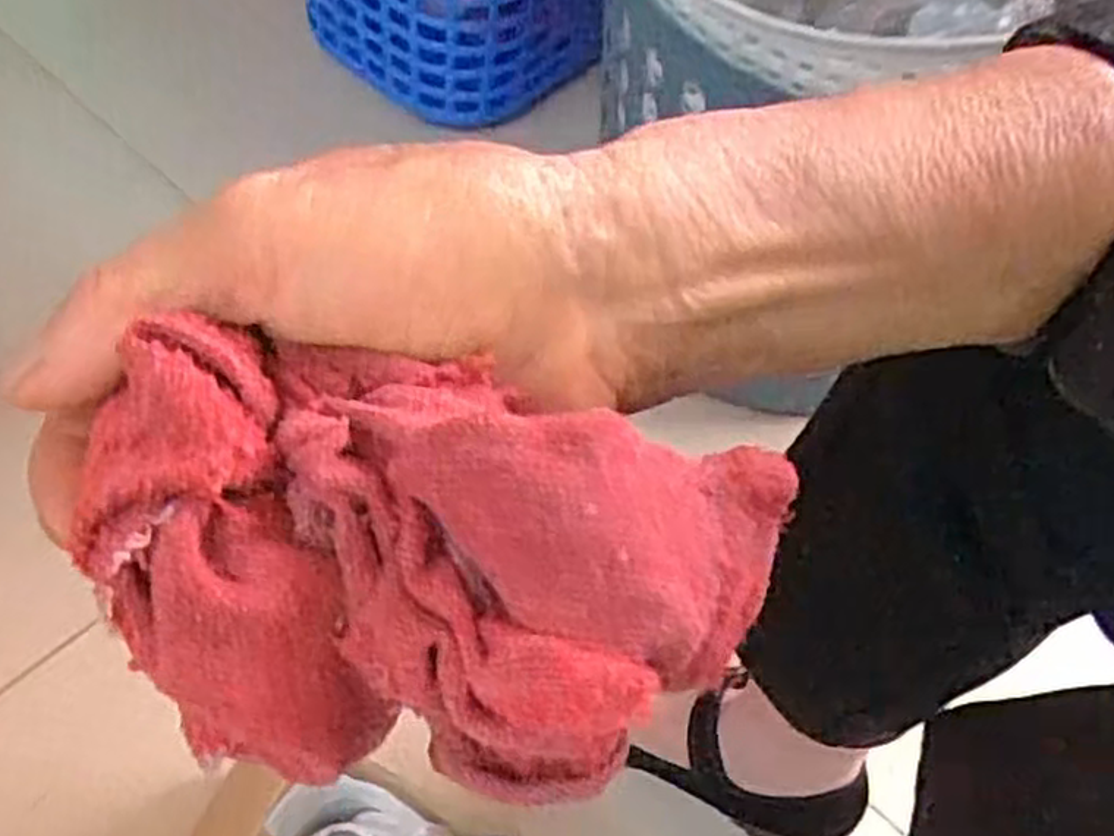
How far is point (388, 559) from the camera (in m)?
0.148
